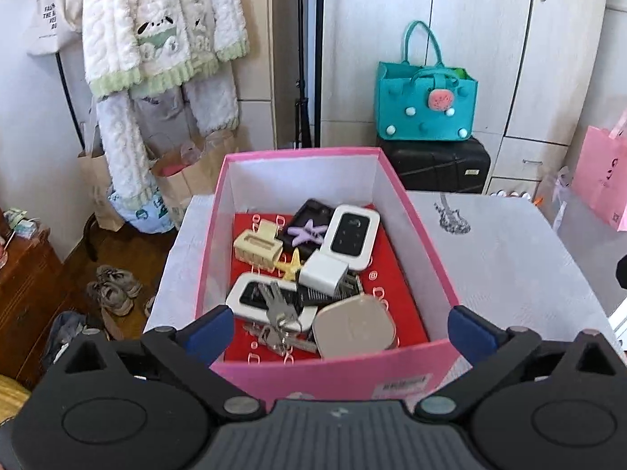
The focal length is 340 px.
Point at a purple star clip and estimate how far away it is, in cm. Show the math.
Location: (305, 234)
Endpoints: (289, 234), (325, 231)
Size in the image = sqrt((325 - 289)**2 + (234 - 231)**2) = 36 px
Real size ~ 4.6 cm
Distance from the camera = focal length * real size / size in the image = 340 * 4.6 / 36 = 43.4 cm
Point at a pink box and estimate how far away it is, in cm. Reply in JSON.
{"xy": [277, 181], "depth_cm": 44.2}
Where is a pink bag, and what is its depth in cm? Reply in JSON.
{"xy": [611, 171], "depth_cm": 82.0}
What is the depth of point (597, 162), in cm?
88.1
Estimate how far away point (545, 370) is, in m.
0.07
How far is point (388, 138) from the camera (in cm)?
97.3
